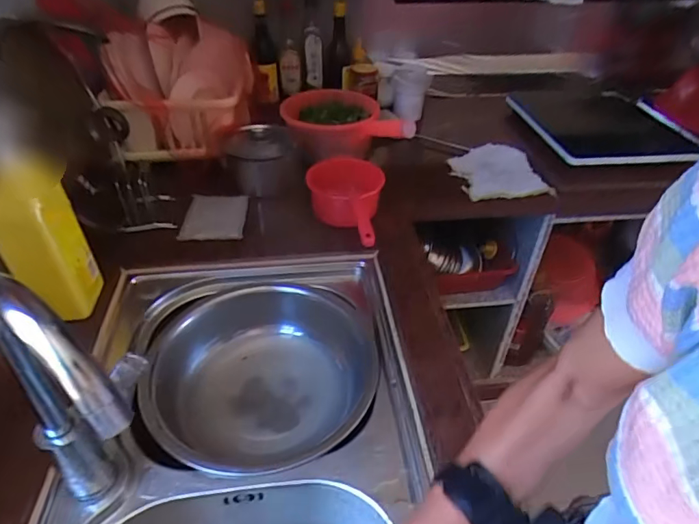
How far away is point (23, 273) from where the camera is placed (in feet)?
1.972

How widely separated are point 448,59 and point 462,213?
2.063 ft

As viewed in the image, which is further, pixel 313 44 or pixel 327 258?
pixel 313 44

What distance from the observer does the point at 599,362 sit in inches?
13.98

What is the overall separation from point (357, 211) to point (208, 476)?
47.8cm

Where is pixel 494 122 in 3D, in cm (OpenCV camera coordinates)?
(46.0, -44.1, 145.3)

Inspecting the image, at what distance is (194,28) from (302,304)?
32.84 inches

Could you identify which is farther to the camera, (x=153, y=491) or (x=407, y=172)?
(x=407, y=172)

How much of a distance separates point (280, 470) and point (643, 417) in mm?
414

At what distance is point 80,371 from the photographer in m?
0.268

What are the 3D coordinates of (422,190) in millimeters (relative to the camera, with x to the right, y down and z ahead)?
(150, -147, 945)

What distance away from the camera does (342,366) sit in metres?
0.729

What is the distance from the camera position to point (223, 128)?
979 millimetres

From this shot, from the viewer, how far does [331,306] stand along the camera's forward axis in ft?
2.486

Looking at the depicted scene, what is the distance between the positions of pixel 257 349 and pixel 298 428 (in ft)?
0.508

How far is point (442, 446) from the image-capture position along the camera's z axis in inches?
21.21

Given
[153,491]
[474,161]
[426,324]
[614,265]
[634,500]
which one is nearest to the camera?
[634,500]

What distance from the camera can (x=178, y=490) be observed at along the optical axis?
516 millimetres

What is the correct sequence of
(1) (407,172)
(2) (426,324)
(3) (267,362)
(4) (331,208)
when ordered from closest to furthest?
(2) (426,324)
(3) (267,362)
(4) (331,208)
(1) (407,172)

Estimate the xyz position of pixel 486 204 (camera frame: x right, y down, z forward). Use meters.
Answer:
(0.277, -0.117, 0.929)

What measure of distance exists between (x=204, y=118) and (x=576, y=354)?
84.4cm

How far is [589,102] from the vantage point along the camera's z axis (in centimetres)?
152.7

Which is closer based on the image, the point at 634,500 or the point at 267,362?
the point at 634,500
